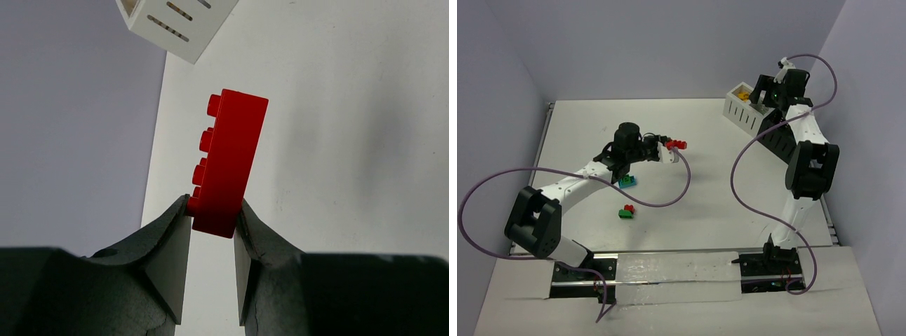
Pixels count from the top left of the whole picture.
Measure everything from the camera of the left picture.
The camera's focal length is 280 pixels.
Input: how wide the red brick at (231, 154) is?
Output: Best guess: 2 cm.
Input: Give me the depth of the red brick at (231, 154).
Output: I'd estimate 12 cm.
